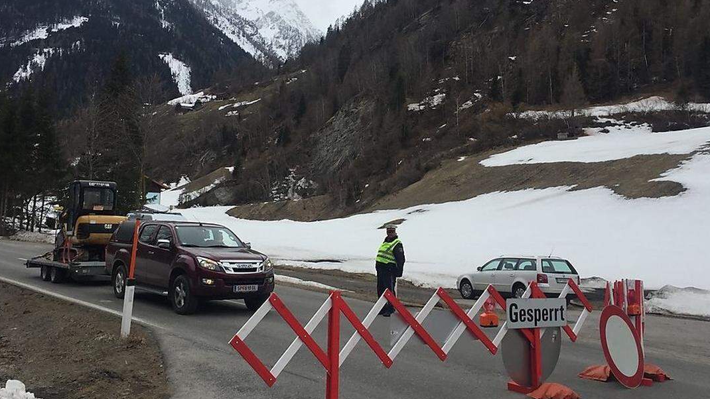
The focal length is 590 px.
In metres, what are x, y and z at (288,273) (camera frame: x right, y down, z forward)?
(-2.59, 2.87, 22.72)

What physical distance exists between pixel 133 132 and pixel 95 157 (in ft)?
11.3

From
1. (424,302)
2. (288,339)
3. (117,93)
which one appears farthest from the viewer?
(117,93)

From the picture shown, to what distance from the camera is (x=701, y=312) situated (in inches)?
574

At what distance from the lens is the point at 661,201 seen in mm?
30460

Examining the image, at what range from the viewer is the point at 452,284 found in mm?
20781

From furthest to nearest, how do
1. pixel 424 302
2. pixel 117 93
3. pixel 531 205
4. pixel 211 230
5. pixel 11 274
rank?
pixel 117 93
pixel 531 205
pixel 11 274
pixel 424 302
pixel 211 230

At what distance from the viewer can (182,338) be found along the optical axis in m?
9.05

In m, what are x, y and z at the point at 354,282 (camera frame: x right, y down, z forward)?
(-0.04, 2.97, 20.90)

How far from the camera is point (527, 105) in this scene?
77446mm

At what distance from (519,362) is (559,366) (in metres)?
1.78

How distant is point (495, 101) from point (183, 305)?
73.1 m

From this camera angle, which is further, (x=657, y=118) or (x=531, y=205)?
(x=657, y=118)

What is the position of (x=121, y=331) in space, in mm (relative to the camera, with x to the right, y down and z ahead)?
(-3488, 1974, 8696)

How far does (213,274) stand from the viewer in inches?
425

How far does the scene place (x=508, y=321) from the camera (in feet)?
19.8

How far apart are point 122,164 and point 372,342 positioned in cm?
4454

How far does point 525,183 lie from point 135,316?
36.1 meters

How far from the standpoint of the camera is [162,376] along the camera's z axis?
684 centimetres

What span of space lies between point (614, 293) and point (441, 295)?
111 inches

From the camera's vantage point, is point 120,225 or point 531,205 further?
point 531,205

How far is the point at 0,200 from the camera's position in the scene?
178 feet

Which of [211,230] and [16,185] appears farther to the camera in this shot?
[16,185]
